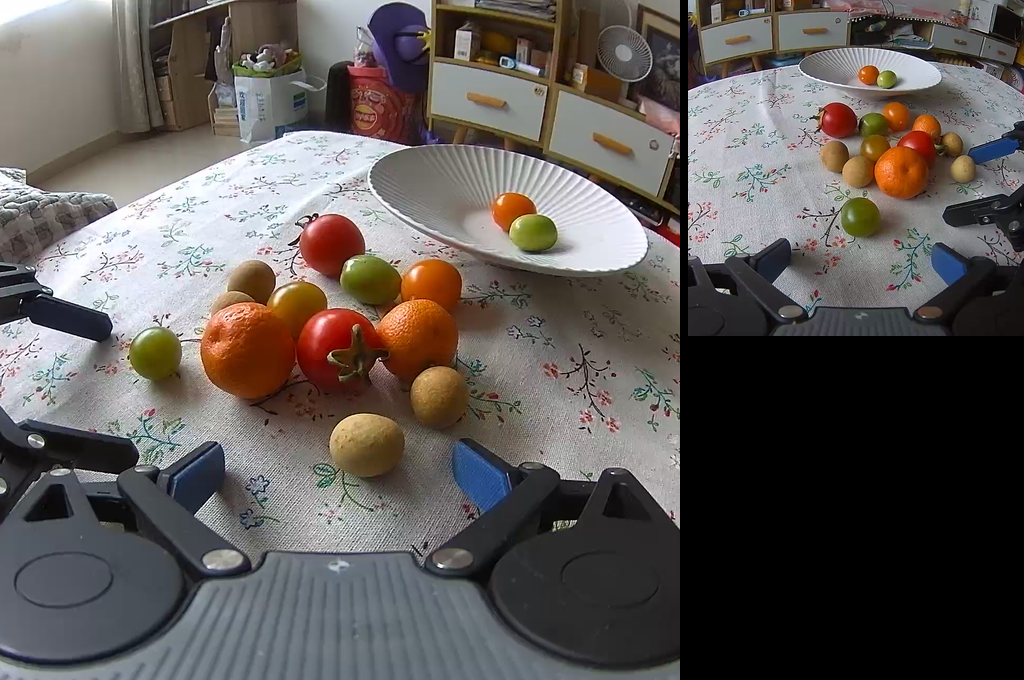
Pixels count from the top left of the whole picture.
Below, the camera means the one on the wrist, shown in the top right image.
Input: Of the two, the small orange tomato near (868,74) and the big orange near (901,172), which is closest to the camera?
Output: big orange
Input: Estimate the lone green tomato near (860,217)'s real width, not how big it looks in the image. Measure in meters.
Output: 0.027
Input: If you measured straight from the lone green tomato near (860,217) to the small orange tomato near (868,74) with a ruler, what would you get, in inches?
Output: 10.0
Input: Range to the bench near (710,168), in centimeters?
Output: 20.1
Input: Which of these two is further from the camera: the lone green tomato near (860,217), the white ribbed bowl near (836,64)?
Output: white ribbed bowl
